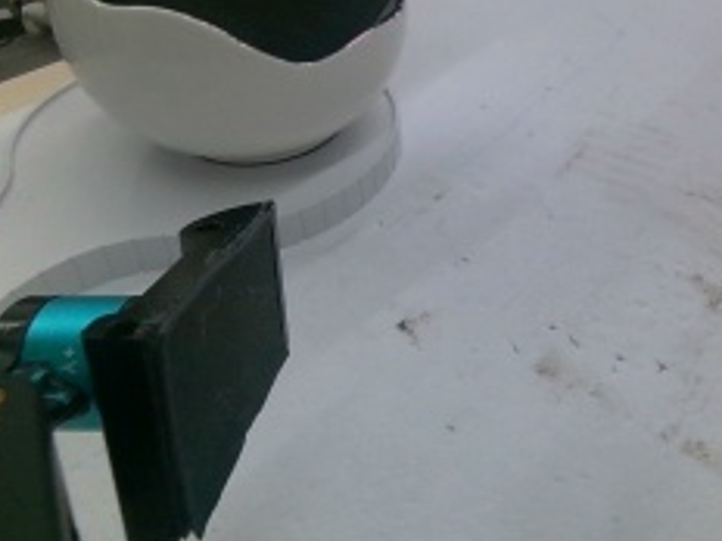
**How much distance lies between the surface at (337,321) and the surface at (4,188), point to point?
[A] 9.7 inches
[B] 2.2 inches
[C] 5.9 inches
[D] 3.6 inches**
[C] 5.9 inches

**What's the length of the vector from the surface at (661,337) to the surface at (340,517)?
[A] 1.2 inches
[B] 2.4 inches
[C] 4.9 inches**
[C] 4.9 inches

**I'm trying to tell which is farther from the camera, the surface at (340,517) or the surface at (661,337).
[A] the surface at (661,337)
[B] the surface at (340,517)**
[A] the surface at (661,337)

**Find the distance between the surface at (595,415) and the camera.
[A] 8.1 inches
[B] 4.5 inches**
[A] 8.1 inches

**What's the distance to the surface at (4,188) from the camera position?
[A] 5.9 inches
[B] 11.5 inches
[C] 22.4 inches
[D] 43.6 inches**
[B] 11.5 inches

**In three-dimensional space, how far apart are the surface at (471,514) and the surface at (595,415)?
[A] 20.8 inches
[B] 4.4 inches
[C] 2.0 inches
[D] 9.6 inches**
[C] 2.0 inches

